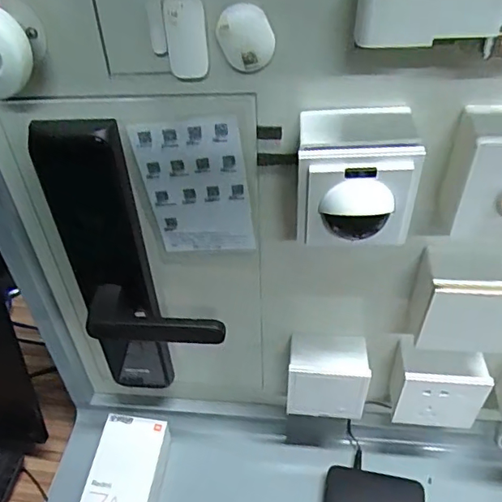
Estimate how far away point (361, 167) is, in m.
0.372
